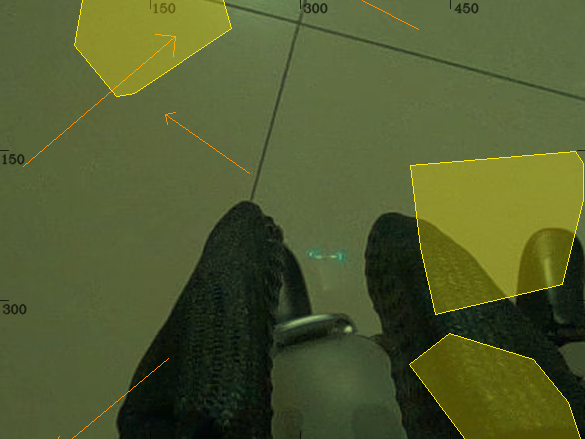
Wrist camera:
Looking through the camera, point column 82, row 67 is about 60.6 centimetres away.
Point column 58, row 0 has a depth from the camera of 60.3 centimetres.
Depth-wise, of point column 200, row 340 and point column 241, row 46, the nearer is point column 200, row 340.
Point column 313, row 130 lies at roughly 61.6 centimetres from the camera.
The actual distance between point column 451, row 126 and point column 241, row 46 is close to 25.8 centimetres.
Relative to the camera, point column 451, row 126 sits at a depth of 62.5 centimetres.
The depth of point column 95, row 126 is 60.8 centimetres.
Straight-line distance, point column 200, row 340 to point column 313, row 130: 56.3 centimetres.
